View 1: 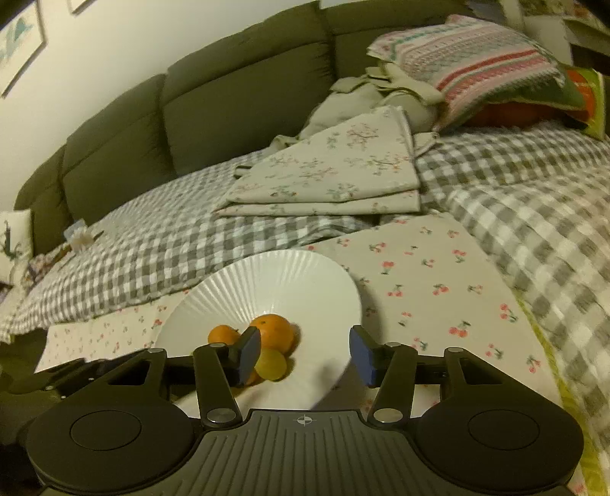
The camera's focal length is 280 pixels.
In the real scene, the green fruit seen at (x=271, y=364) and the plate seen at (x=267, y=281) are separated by 111 millimeters, point to point.
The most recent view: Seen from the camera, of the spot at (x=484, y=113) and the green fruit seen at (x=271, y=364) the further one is the spot at (x=484, y=113).
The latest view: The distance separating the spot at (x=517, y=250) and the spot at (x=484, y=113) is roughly 356 millimeters.
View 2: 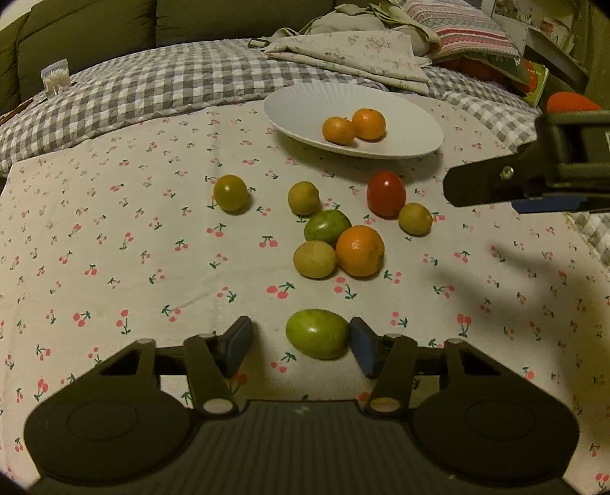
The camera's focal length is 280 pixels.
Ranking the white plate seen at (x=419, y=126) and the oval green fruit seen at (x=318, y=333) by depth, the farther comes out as the white plate.
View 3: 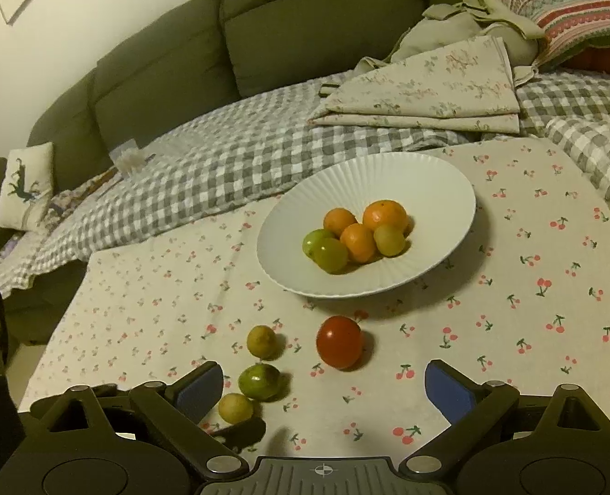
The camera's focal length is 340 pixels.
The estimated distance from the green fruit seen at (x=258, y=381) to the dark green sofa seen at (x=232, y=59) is 955 millimeters.
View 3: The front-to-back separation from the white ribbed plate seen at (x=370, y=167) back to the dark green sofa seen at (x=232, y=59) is 514 millimeters.
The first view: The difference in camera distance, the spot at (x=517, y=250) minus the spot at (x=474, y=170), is -135 millimeters.
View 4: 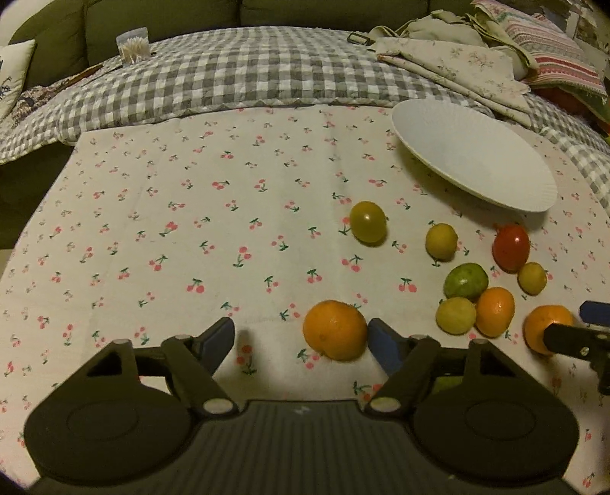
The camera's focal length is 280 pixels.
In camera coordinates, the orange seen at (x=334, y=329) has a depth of 144 millimeters.
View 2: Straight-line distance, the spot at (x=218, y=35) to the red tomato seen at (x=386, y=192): 808 millimeters.
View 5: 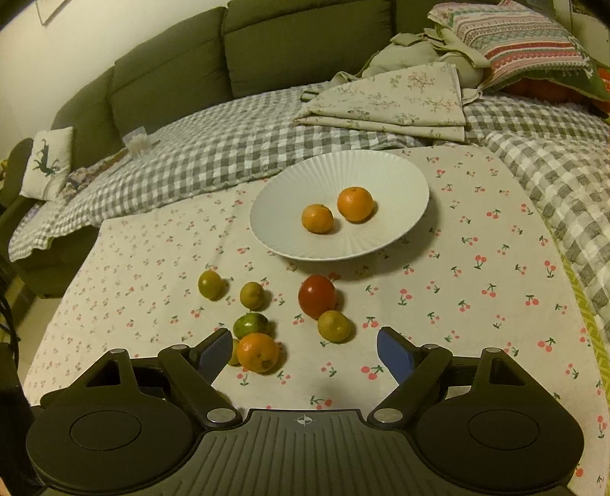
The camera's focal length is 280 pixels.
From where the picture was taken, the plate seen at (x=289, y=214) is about 353 millimeters away.
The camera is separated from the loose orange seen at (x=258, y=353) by 223 millimeters.
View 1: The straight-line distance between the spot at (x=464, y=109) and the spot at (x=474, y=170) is 125 millimeters.
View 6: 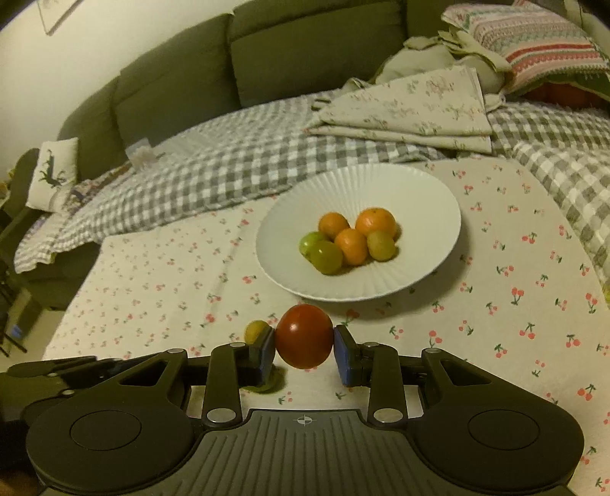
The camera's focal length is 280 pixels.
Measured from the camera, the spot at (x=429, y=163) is 339 millimeters away.
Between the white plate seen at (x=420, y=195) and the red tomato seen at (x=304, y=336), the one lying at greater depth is the white plate.
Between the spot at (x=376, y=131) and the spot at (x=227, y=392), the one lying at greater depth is the spot at (x=376, y=131).
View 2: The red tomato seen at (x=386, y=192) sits 220 millimeters from the camera.
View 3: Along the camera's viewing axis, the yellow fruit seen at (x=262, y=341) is 268 millimeters out.
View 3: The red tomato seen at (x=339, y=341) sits 230 millimeters from the camera.
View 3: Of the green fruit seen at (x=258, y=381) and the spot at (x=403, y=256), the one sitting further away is the spot at (x=403, y=256).
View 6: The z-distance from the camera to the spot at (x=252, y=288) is 307 millimeters.
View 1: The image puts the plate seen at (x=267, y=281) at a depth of 309 millimeters.
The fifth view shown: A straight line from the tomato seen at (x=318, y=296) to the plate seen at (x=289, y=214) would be 142 millimeters long.
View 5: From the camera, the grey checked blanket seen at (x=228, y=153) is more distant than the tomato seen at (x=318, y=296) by 233 millimeters.
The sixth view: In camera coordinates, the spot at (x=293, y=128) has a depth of 489 millimeters.
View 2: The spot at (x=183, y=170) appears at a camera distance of 265 millimeters.
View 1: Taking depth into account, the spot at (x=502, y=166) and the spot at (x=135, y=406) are 456 millimeters apart.
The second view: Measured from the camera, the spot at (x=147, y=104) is 334 millimeters away.
